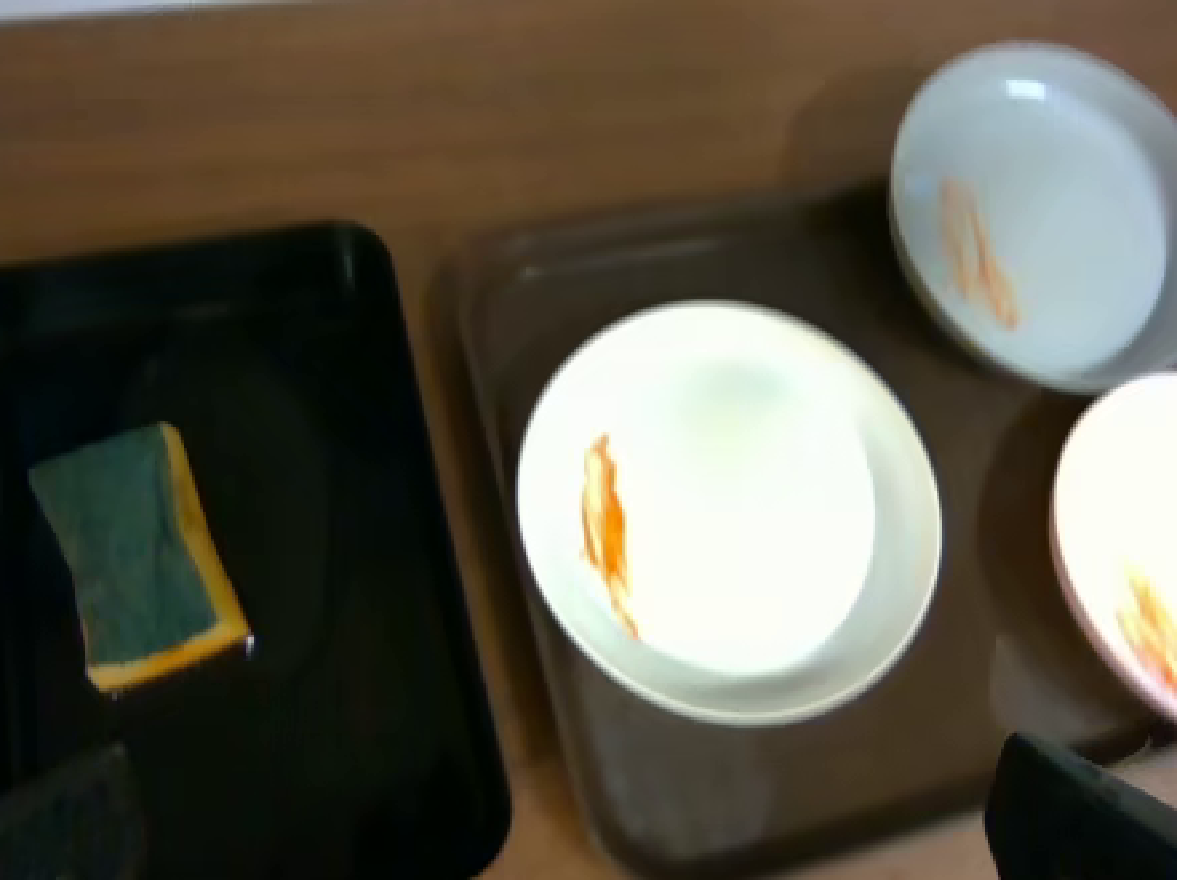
Determine the length of the sponge near (116, 492).
about 9.4 centimetres
What's the distance from my viewpoint to the sponge near (116, 492)?
about 33.2 centimetres
